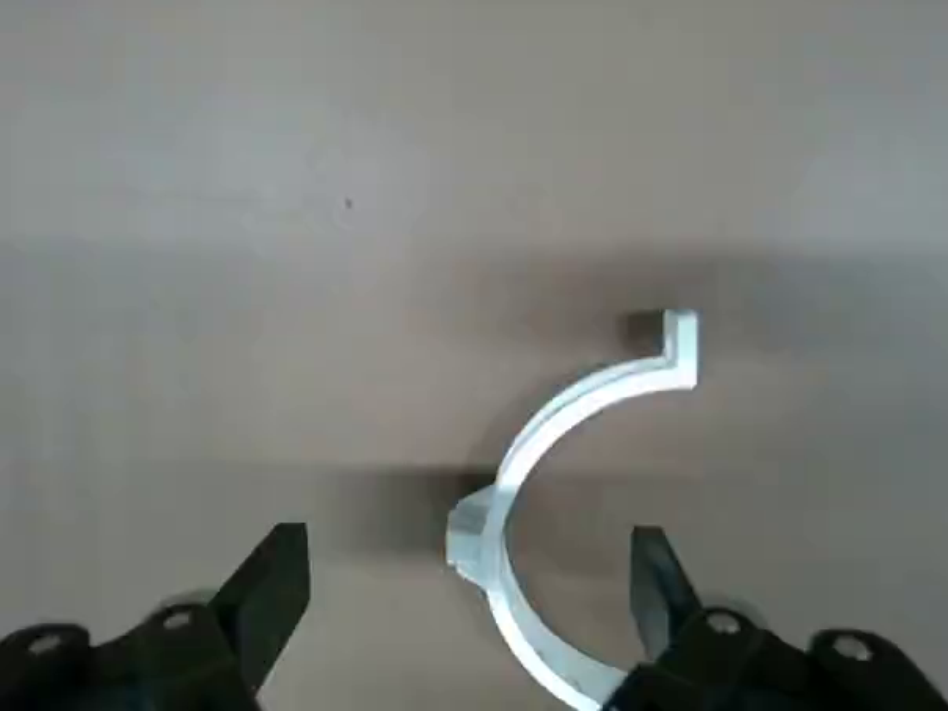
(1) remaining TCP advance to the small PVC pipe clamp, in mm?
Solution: 33 mm
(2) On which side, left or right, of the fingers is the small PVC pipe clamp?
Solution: right
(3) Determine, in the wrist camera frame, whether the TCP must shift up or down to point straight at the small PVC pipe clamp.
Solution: down
